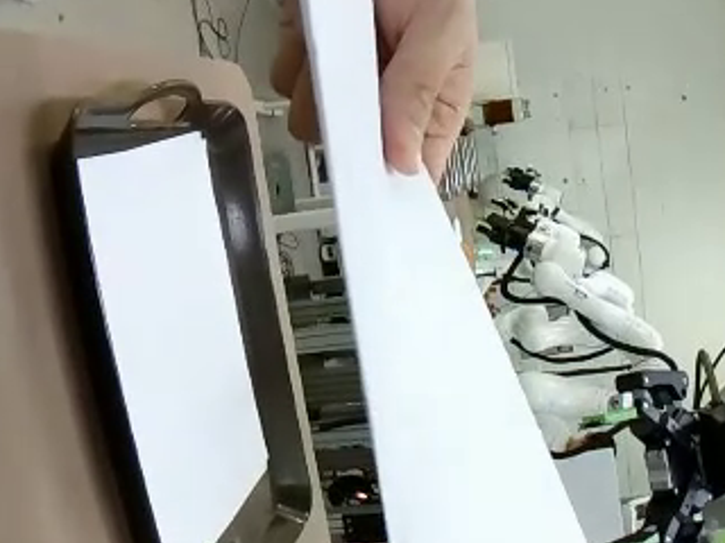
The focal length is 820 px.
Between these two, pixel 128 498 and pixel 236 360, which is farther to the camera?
pixel 236 360

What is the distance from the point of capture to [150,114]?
0.58 meters

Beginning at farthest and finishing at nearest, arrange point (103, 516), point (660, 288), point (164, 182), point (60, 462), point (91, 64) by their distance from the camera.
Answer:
point (660, 288) → point (164, 182) → point (91, 64) → point (103, 516) → point (60, 462)

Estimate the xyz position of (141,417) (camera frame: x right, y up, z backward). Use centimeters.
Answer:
(-14.5, -9.4, -51.9)

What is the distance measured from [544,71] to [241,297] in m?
4.51

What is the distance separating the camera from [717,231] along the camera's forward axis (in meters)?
4.84

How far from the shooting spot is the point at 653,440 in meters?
0.58

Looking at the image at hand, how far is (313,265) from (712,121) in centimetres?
275.6

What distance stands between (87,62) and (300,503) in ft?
1.46

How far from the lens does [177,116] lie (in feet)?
2.05

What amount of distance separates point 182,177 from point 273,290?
0.16 m

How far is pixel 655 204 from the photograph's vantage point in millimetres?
4908

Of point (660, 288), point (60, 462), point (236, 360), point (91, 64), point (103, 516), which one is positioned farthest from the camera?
point (660, 288)

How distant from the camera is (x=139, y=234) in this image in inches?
21.65

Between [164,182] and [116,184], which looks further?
[164,182]

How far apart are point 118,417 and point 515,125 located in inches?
186.01

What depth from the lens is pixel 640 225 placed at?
4.95 metres

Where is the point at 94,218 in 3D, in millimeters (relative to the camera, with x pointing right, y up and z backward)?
(-166, 33, -490)

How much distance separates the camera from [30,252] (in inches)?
17.10

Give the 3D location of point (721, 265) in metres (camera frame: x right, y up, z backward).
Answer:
(2.273, 0.046, -4.868)

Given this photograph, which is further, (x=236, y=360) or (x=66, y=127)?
(x=236, y=360)

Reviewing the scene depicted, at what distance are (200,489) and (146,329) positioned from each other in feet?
0.44

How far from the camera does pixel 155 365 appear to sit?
0.55 meters
